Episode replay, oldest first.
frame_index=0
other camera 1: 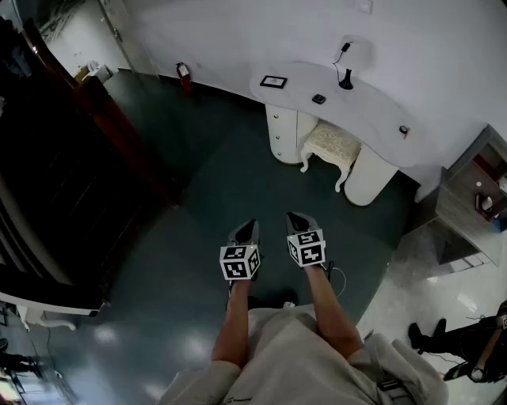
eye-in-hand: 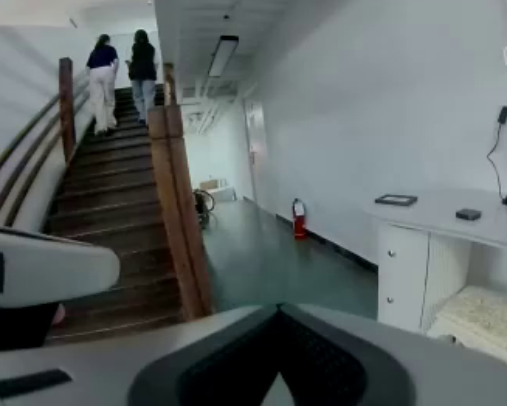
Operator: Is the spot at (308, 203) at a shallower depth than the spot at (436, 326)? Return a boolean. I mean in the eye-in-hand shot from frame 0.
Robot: false
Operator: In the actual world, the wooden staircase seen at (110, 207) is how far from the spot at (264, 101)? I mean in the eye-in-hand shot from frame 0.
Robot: approx. 2.37m
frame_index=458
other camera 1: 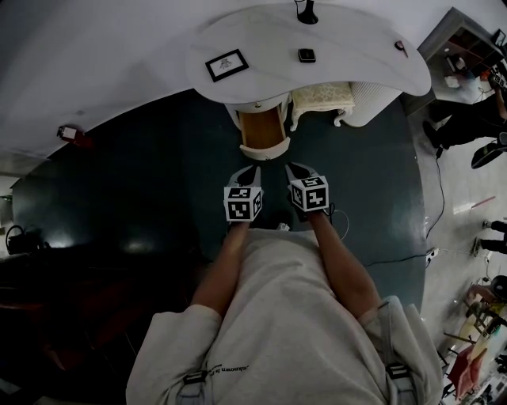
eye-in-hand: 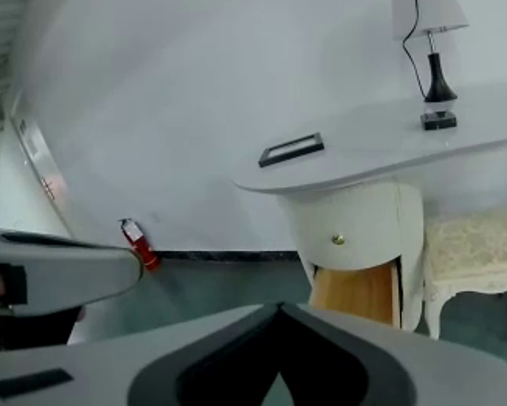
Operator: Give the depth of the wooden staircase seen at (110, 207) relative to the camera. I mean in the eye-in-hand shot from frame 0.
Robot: approx. 2.24m
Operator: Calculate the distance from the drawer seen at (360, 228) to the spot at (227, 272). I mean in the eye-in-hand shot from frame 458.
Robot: approx. 1.22m
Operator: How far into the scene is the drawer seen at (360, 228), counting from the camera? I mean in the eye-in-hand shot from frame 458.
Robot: approx. 0.46m
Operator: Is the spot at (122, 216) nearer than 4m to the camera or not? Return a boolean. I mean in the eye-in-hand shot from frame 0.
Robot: true
